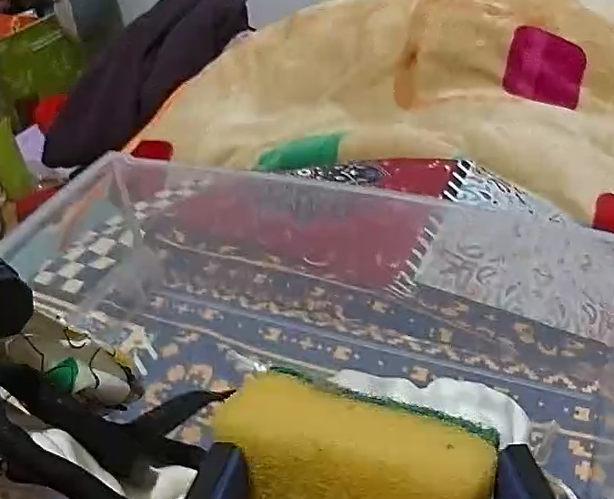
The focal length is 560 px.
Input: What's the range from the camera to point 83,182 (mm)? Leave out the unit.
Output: 251
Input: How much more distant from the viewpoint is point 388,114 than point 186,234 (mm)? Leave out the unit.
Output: 295
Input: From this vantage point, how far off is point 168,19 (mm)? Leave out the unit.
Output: 833
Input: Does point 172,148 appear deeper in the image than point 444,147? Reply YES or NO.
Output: YES
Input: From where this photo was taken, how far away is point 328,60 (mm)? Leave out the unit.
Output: 637
